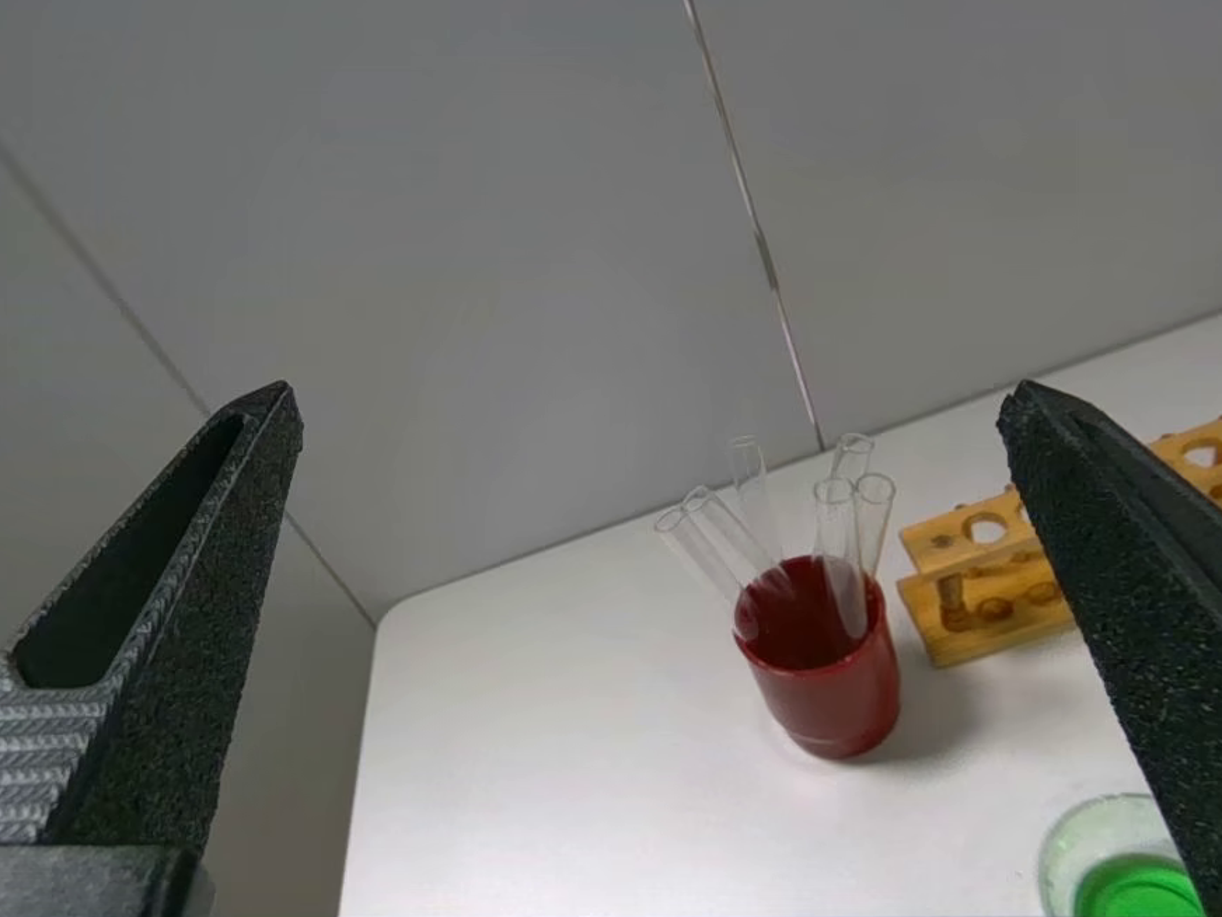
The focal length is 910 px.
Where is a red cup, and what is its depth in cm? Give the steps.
Location: (830, 677)
Opposite edges: (783, 563), (872, 747)
Apparent span = √((872 − 783)² + (747 − 563)²) = 204 px
Physical span ≈ 11.1 cm
Depth = focal length × physical span ÷ apparent span = 910 × 11.1 ÷ 204 = 49.5 cm
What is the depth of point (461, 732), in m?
0.630
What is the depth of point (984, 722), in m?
0.492
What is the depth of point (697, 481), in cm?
71.4
